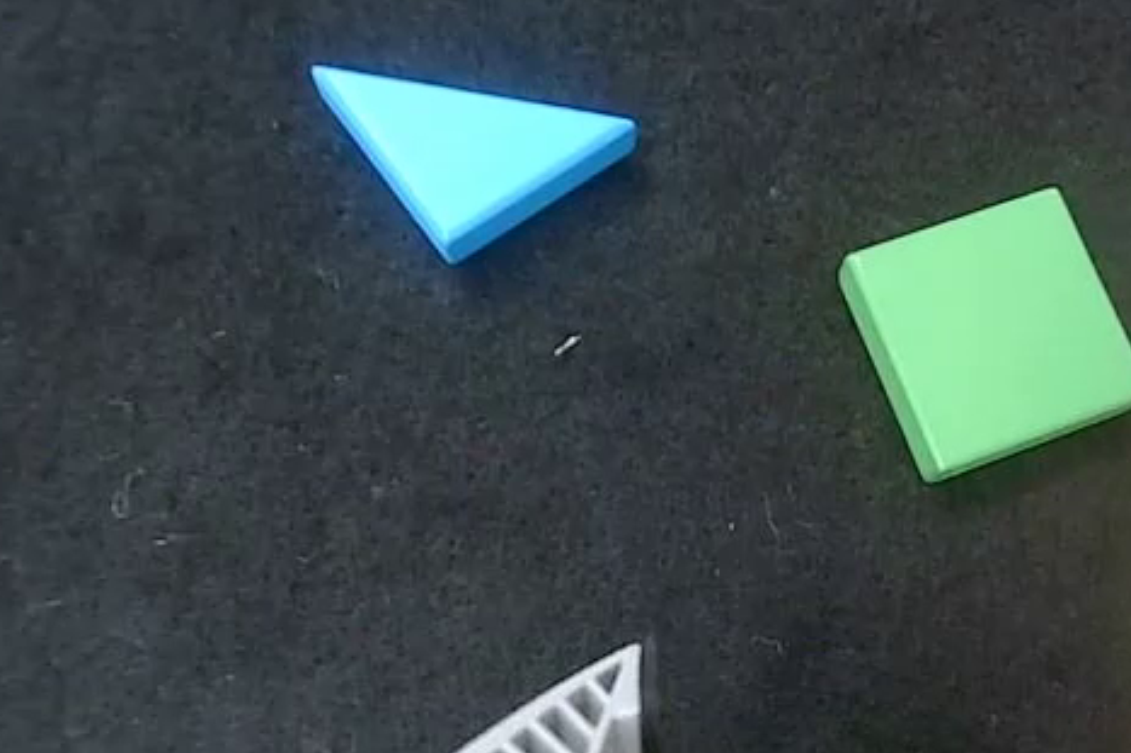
To slide the light blue triangle horizontally in the image until it touches the green square, which way does the light blue triangle move, right or left?
=> right
If the image were flipped top-to-bottom, would the light blue triangle lie to the left or right of the green square?
=> left
